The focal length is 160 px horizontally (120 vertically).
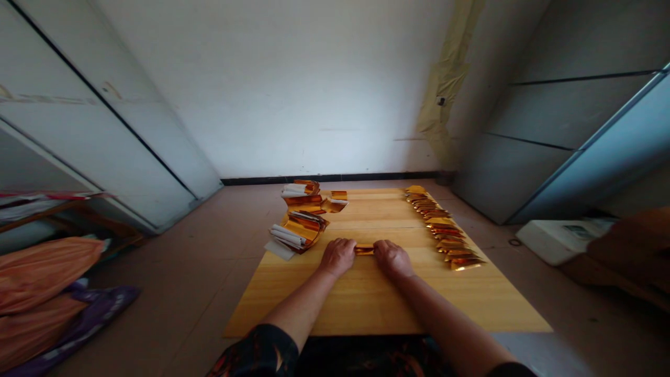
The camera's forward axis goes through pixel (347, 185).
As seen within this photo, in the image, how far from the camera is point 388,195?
703 millimetres

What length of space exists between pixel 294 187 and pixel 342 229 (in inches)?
10.98

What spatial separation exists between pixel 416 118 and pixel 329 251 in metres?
1.569

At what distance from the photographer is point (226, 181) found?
6.254 feet

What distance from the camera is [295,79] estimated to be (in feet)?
4.205

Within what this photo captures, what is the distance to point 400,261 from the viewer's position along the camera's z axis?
0.375 m

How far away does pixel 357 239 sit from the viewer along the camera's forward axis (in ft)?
1.672

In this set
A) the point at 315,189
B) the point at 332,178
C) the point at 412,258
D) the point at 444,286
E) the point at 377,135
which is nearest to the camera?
the point at 444,286

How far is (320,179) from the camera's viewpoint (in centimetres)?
191.0

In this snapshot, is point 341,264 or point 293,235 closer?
point 341,264

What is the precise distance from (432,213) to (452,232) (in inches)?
3.99

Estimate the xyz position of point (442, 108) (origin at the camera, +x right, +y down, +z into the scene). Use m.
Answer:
(0.777, -0.845, 1.354)

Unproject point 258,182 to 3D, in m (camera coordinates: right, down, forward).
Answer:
(-1.069, -0.069, 1.983)

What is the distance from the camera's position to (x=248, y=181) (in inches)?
75.85

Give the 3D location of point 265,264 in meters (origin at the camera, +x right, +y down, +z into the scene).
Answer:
(-0.220, 0.277, 0.440)

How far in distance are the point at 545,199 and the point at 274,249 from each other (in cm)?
151.9

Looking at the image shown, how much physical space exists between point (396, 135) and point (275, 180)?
149.3cm

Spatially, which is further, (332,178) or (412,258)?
(332,178)

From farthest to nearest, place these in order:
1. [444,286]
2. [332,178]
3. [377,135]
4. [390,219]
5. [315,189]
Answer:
[332,178]
[377,135]
[315,189]
[390,219]
[444,286]

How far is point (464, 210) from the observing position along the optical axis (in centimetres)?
136.4

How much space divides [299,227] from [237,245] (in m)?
0.900

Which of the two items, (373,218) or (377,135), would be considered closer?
(373,218)

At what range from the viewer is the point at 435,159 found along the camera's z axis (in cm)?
168.1
